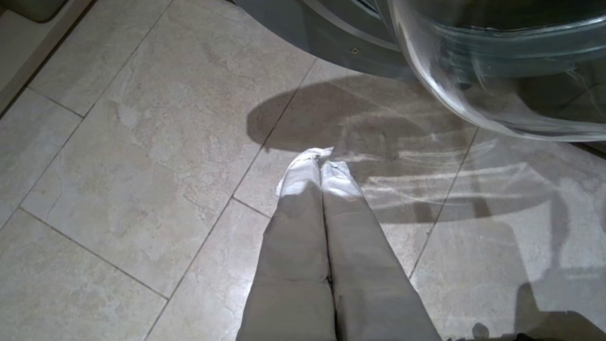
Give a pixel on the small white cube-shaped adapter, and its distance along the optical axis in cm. small white cube-shaped adapter not found
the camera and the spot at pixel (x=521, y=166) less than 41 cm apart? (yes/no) no
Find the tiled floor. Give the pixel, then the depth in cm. (x=108, y=181), 71 cm
